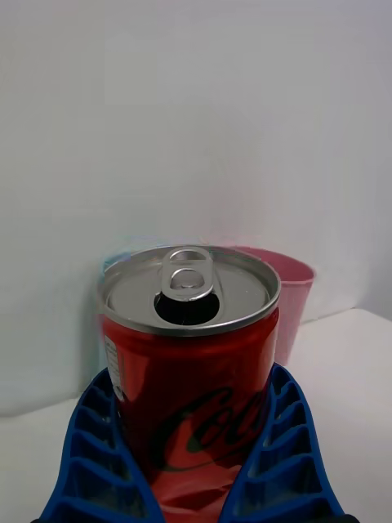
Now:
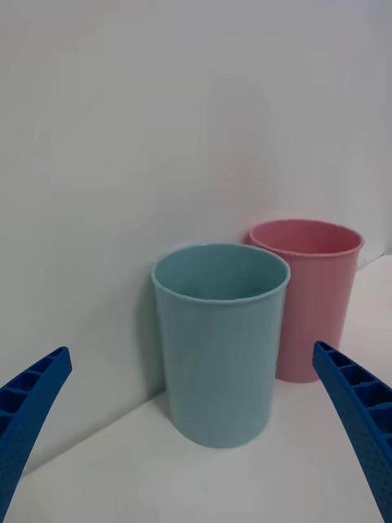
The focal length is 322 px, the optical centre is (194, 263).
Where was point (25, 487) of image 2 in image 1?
out of view
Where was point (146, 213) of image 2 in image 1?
[106, 210]
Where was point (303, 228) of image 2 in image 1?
[267, 257]
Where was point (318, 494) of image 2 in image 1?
out of view
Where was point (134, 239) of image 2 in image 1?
[89, 232]
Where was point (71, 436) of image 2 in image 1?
out of view
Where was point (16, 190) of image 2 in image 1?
out of view
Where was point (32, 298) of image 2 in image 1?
out of view
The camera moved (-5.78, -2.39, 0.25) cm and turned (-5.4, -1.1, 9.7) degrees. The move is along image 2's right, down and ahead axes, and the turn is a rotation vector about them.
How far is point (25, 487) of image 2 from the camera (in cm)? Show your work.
In image 1: out of view, so can't triangulate
Estimated depth ≈ 37.2 cm
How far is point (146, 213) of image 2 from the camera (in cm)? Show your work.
In image 1: (106, 210)
Lens distortion: small
Corrected for the turn = (106, 210) rotated by (5.4, 1.1, -9.7) degrees = (101, 194)
Shift in x = 101 − 146 = -45 px
Pixels from centre = 101 − 194 = -93 px
Depth = (focal length × move right − pixels from centre × move ahead) / shift = (322 × (-5.78) − (-93) × 0.25) / (-45) = (-1861.16 − (-23.25)) / (-45) = -1837.91 / (-45) = 40.8 cm
